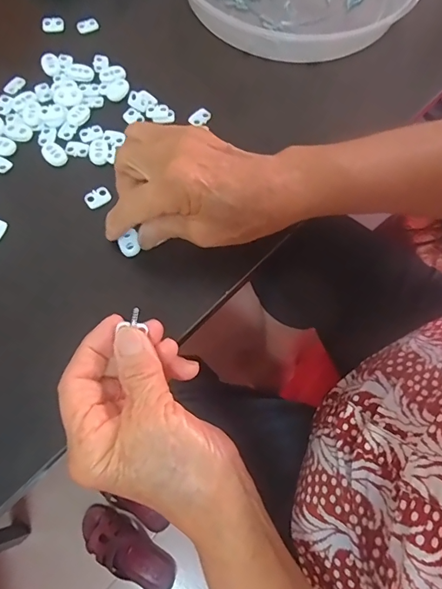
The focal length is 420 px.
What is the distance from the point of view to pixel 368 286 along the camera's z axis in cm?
54.6

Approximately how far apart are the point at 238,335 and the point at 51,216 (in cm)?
77.0

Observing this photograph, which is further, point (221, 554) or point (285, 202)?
point (285, 202)

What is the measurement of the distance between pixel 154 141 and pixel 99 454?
187mm

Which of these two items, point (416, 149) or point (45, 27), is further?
point (45, 27)

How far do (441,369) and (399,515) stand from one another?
118mm

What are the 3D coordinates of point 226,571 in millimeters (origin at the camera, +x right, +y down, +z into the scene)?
(3, 138, 211)

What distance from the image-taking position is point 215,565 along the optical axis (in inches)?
8.39

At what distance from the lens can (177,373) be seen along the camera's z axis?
0.259 metres

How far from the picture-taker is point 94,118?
357 mm

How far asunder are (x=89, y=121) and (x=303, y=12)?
0.763 feet

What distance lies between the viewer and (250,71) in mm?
398

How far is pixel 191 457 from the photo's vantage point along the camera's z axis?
0.205 m

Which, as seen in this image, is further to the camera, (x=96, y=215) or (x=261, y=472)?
(x=261, y=472)

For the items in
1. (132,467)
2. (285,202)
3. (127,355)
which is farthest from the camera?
(285,202)

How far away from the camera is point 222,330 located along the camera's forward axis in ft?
3.540

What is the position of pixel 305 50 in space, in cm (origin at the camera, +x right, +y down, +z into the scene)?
(7.5, -21.5, 37.5)

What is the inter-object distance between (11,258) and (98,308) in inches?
2.88

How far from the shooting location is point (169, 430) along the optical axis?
0.205 metres

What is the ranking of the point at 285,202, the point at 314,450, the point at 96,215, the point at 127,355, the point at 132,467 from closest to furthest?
the point at 132,467 → the point at 127,355 → the point at 285,202 → the point at 96,215 → the point at 314,450

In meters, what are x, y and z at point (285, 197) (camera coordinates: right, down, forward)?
(0.039, -0.059, 0.258)

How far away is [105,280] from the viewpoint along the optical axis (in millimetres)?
340

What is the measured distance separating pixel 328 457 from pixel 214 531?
172 mm
